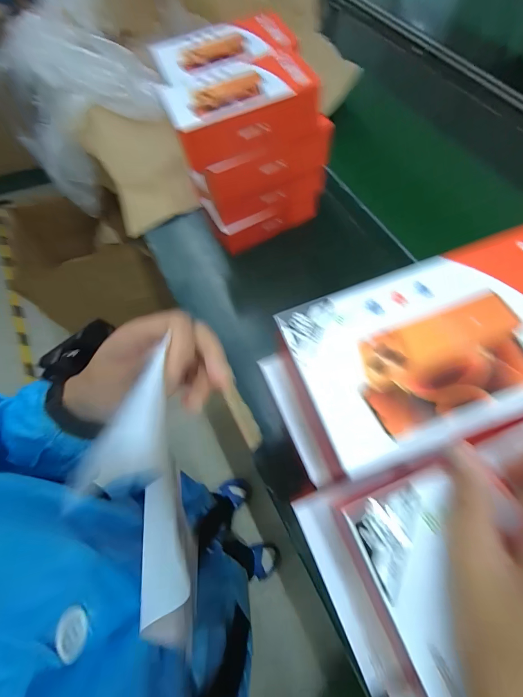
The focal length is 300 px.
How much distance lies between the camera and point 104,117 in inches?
29.92

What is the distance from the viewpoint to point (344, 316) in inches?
6.86

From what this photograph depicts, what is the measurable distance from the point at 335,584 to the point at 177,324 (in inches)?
6.92

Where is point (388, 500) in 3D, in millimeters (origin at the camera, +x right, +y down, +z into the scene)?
(57, 68, 136)

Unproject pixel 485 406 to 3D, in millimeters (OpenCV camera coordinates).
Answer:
(109, 28, 148)

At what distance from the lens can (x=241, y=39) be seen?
0.41 metres

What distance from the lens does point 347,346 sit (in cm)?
16.6

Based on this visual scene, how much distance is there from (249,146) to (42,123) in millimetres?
847

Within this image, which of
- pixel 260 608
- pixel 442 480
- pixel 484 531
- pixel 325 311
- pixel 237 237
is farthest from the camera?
pixel 260 608

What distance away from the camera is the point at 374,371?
0.16 metres

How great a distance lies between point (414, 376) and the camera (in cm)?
15.5

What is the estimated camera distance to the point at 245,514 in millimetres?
1039

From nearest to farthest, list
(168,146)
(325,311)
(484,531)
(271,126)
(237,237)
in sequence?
(484,531) → (325,311) → (271,126) → (237,237) → (168,146)

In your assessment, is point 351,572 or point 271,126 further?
point 271,126

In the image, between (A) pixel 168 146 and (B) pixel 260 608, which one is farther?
(B) pixel 260 608

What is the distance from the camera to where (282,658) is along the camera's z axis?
84.6 centimetres

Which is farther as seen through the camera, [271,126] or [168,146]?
[168,146]

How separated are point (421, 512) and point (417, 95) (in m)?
0.97

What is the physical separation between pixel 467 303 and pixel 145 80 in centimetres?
88.9

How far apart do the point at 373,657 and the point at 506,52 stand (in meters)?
2.11

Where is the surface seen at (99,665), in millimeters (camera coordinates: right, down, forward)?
(-84, 164, 157)

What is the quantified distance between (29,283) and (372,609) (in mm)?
1166

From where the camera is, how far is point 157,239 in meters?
0.59
